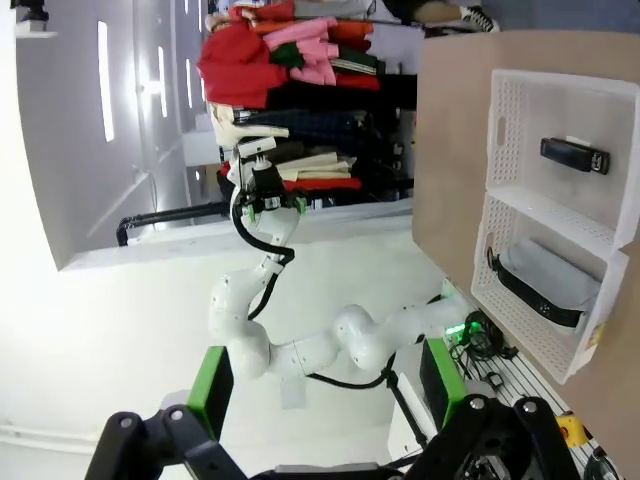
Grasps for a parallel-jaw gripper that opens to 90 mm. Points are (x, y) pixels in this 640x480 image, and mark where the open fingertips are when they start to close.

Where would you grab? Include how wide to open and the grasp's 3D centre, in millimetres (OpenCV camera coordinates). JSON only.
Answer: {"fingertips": [[570, 170], [573, 137]], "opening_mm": 50, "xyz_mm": [369, -136, 433]}

